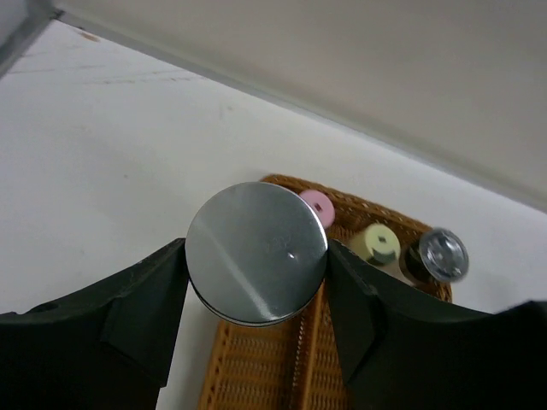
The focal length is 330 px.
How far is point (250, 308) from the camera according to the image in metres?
0.129

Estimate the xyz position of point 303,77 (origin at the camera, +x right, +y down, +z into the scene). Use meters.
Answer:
(0.062, -0.224, 0.561)

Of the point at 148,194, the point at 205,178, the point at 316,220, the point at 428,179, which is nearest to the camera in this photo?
the point at 316,220

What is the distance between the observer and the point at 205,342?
0.387 metres

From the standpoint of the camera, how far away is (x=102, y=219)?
41.2cm

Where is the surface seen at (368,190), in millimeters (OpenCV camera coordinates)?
(171, -32, 562)

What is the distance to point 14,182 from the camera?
399mm

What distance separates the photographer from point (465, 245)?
0.577 m

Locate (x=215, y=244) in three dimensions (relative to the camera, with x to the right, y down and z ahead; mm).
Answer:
(-21, 14, 135)

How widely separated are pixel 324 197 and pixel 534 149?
18.10 inches

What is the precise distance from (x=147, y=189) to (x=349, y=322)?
0.393m

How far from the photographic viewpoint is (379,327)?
77 millimetres

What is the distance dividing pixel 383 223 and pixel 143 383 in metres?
0.438

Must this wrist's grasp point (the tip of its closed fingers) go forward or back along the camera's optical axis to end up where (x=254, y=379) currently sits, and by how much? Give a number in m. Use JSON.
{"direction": "forward", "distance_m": 0.229}

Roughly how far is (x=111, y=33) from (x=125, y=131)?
20.4 centimetres

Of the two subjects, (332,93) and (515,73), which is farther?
(332,93)

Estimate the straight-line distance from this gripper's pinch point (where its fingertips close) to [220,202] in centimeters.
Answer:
2.6

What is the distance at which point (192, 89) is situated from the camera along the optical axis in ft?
1.777

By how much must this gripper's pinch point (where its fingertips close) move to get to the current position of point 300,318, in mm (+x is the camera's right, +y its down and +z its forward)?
(46, 119, 266)

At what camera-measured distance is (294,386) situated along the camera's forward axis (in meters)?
0.370

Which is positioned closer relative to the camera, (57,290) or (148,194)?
(57,290)

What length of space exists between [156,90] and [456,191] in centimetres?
56.5

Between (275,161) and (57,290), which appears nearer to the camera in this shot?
(57,290)

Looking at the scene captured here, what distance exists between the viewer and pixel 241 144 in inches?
20.60

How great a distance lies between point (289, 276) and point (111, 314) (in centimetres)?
7.4

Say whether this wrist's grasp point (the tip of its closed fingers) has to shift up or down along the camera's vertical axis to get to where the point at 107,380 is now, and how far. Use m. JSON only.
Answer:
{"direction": "down", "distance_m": 0.022}

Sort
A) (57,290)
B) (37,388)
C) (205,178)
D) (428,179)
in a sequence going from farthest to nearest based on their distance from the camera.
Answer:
(428,179)
(205,178)
(57,290)
(37,388)
